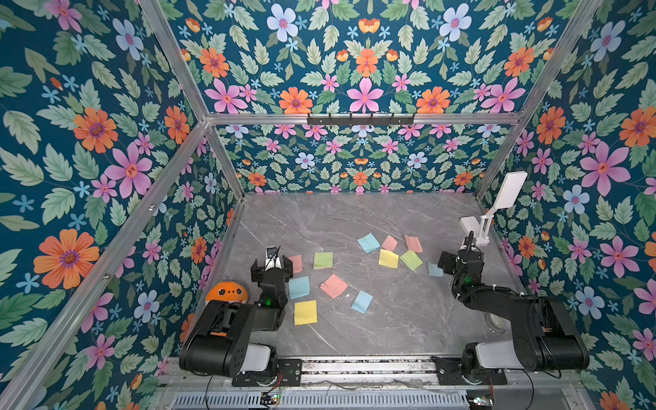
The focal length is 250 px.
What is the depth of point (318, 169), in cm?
116.2
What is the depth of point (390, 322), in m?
0.853
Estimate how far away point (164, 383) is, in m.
0.739
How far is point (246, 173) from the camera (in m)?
1.172
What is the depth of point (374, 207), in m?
1.179
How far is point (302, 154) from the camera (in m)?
1.088
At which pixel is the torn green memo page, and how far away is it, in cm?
(410, 258), 100.6 cm
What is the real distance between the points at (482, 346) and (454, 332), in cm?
20.1
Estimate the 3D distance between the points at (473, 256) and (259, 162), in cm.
93.0
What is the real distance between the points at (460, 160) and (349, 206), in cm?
53.9
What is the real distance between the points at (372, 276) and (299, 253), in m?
0.306
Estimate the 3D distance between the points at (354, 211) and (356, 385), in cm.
67.7
